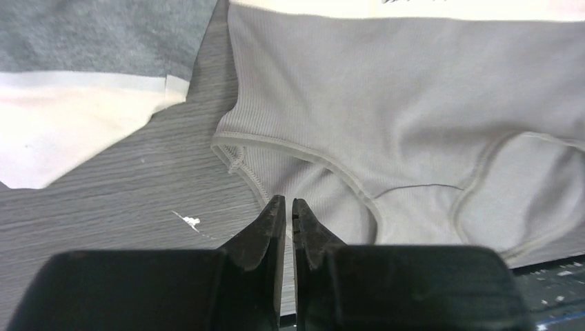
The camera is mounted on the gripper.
Question: If the hand keeps moving straight where it points, how far until the fingertips are level with the underwear at (405, 120)? In m, please. Tell me briefly.
Answer: 0.078 meters.

Question: In a straight line, how far is the grey cloth at (134, 37) from the fingertips? In m, please. Tell me briefly.
Answer: 0.123 meters from the fingertips.

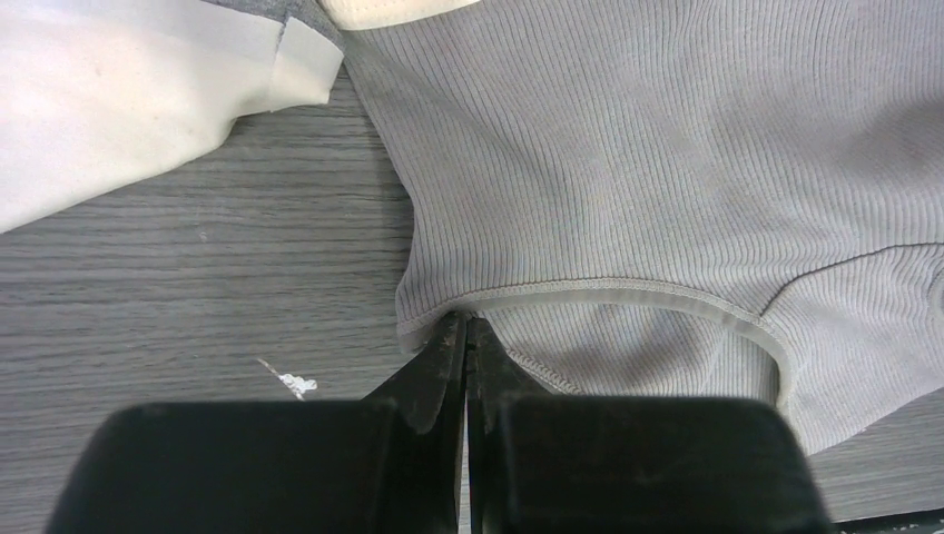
Question: If the hand keeps moving straight where it points, how far until the fingertips are level with the grey cloth at (667, 156)? In m, please. Tell me briefly.
Answer: 0.036 meters.

